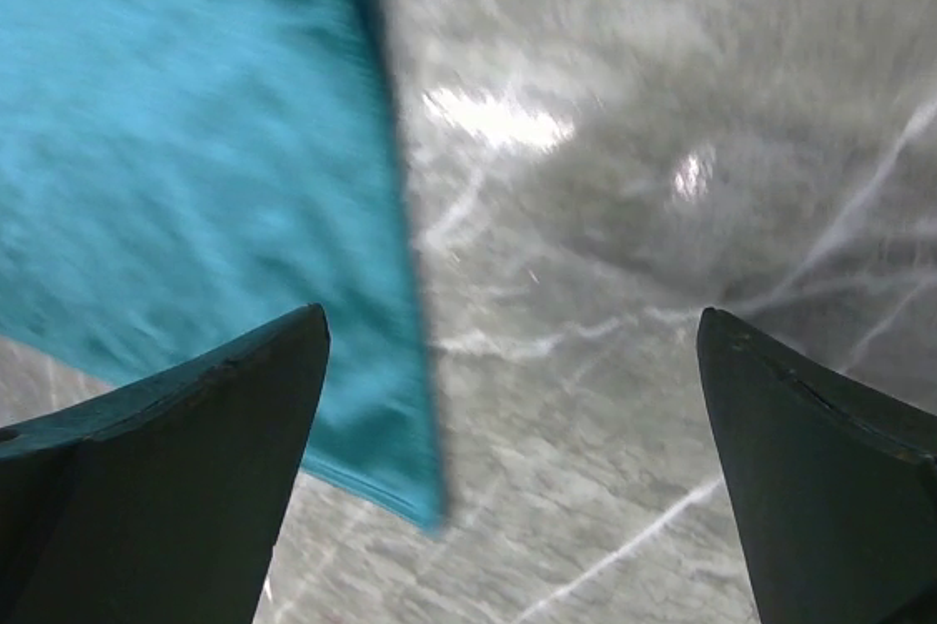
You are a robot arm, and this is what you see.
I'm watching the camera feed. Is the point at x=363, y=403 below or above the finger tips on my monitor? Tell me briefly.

In the image, the point at x=363, y=403 is below the finger tips.

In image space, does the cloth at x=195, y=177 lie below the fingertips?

No.

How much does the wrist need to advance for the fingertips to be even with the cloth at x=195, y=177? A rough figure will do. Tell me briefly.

Close to 0.09 meters.

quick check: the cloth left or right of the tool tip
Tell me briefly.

Should be left.

